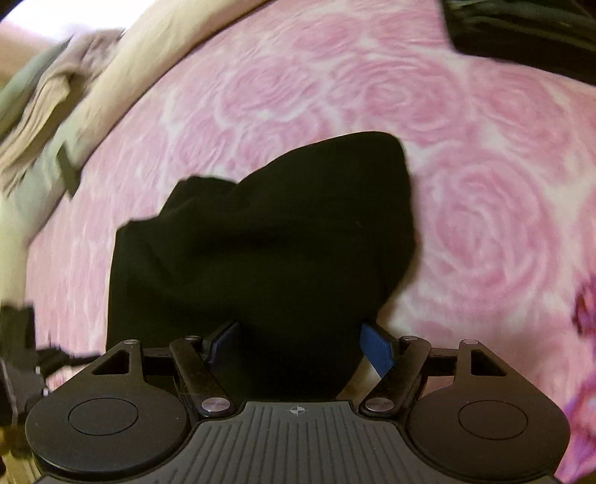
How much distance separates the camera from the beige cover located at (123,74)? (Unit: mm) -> 456
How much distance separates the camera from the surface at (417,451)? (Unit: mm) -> 40
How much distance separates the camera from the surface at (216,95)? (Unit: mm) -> 318
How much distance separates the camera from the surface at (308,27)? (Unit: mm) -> 271
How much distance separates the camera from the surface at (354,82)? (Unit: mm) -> 218
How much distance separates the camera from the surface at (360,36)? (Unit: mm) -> 227
